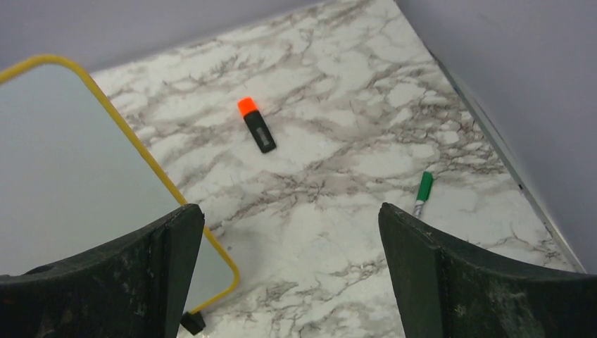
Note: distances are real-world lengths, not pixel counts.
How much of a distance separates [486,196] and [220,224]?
34.4 cm

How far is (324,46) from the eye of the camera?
54.4 cm

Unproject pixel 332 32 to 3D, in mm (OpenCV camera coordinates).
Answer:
(59, -254, 558)

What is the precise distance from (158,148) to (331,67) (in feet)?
1.038

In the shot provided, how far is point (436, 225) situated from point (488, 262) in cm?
31.9

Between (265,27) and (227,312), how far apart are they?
510 mm

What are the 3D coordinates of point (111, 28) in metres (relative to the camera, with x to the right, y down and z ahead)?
(-0.355, -0.268, 0.566)

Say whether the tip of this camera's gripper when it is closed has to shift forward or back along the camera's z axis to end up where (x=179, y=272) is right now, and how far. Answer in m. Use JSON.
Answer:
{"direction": "back", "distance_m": 0.030}

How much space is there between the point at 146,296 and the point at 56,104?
0.221 metres

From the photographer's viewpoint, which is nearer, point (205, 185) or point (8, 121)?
point (8, 121)

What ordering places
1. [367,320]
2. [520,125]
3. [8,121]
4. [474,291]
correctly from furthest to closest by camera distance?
1. [520,125]
2. [367,320]
3. [8,121]
4. [474,291]

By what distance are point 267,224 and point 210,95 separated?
267mm

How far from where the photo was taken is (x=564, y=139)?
340 millimetres

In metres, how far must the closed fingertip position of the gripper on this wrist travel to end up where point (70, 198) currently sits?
0.227

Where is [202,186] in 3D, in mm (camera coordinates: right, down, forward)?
(-144, 23, 449)

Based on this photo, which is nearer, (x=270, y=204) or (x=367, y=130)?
(x=270, y=204)

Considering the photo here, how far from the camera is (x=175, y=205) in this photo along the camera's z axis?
0.957ft

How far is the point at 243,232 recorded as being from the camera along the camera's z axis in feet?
1.331

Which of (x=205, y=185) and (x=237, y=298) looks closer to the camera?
(x=237, y=298)

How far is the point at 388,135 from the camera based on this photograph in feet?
1.436

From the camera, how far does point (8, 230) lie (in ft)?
0.851

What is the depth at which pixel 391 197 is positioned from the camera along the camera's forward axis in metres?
0.394

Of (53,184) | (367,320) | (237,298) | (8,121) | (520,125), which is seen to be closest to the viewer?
(8,121)

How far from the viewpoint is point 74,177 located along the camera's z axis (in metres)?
0.258

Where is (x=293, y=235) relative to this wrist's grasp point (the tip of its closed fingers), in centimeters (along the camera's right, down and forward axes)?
(-0.3, 6.4, 24.3)

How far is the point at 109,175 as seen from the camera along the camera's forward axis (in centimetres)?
26.6

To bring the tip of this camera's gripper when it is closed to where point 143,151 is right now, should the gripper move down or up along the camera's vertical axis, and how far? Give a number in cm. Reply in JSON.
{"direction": "up", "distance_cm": 3.6}
